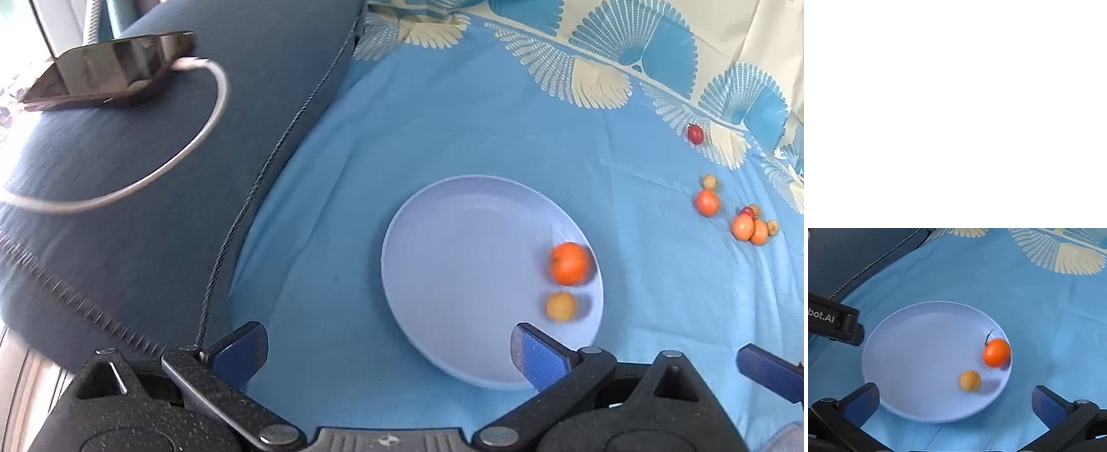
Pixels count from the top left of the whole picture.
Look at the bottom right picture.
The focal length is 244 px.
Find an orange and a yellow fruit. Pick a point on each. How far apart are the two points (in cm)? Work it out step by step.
Orange: pixel (997, 352), depth ≈ 29.9 cm
Yellow fruit: pixel (970, 380), depth ≈ 28.2 cm
Difference across the image ≈ 4.6 cm
Depth difference = 29.9 − 28.2 = 1.7 cm
Distance = √(difference across the image² + depth difference²) = √(4.6² + 1.7²) = 4.9 cm
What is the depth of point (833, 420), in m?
0.072
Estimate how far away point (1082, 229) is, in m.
0.512
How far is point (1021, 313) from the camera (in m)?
0.393
